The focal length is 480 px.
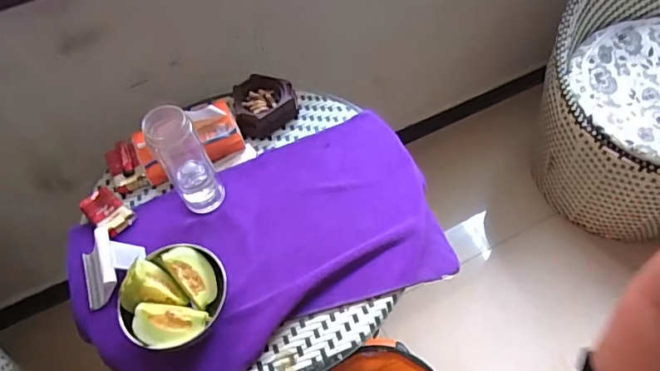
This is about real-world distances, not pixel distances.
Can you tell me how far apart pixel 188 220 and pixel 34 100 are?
410 mm

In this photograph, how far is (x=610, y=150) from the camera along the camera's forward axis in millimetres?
1063

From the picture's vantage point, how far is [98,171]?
3.594ft

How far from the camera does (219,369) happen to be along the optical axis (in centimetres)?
66.5

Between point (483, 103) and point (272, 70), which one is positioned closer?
point (272, 70)

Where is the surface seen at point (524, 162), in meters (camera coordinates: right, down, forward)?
(0.763, -0.090, 1.878)

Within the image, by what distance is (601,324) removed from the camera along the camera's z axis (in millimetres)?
1377

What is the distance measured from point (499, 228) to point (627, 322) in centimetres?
172.4

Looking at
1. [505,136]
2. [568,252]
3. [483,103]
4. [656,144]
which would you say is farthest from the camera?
[505,136]

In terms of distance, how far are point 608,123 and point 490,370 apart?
2.420 feet

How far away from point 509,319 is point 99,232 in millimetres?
1156

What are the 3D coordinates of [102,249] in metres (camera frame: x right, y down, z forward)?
(-0.341, 0.097, 0.717)

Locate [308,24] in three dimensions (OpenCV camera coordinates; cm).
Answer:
(-5.0, -38.1, 113.0)

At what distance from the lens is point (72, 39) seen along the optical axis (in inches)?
33.61

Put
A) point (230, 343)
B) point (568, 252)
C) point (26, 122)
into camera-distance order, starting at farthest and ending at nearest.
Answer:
point (568, 252), point (26, 122), point (230, 343)

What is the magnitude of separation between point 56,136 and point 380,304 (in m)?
0.746

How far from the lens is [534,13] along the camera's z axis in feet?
5.140

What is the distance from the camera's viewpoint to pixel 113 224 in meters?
0.766

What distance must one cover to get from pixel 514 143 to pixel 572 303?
0.666 meters

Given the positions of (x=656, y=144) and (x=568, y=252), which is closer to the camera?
(x=656, y=144)

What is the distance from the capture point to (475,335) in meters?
1.392

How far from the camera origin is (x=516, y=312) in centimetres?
140.8

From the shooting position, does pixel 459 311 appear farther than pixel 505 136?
No
